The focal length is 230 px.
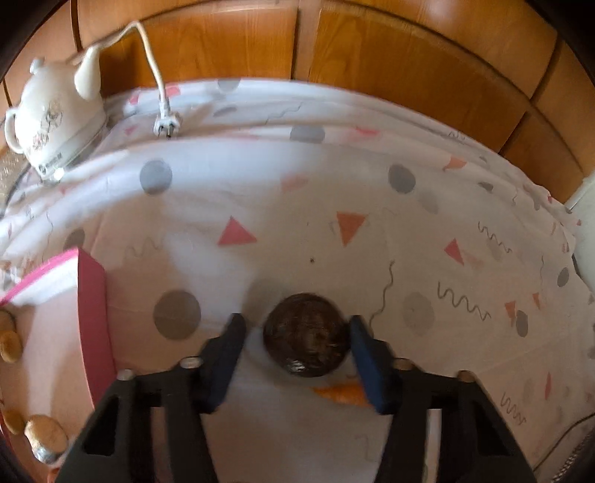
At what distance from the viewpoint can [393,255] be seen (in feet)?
0.517

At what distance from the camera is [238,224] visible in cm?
15.2

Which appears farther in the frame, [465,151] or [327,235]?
[465,151]

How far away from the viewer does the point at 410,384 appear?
6.3cm

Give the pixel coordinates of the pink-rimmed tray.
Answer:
(91, 316)

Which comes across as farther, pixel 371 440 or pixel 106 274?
pixel 106 274

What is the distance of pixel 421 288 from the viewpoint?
0.485 feet

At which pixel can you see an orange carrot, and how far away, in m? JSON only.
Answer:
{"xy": [342, 394], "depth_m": 0.102}

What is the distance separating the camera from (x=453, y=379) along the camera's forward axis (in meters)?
0.061

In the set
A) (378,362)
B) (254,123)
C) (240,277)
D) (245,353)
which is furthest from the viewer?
(254,123)

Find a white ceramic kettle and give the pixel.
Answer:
[56,123]

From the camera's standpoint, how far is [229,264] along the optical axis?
13.7 centimetres

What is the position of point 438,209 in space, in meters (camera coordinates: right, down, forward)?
(0.140, -0.049, 0.188)

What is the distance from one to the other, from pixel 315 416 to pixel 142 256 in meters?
0.146

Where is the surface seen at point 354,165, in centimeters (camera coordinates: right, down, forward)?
(5.1, -8.2, 18.4)

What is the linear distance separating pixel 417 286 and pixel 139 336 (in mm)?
187

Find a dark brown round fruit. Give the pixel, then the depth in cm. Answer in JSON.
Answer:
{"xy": [307, 334], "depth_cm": 10.2}

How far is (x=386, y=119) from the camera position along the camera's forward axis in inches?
8.94

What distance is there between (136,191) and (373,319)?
8.12 inches

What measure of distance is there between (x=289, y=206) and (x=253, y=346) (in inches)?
3.95

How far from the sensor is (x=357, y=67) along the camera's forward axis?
21.0 centimetres
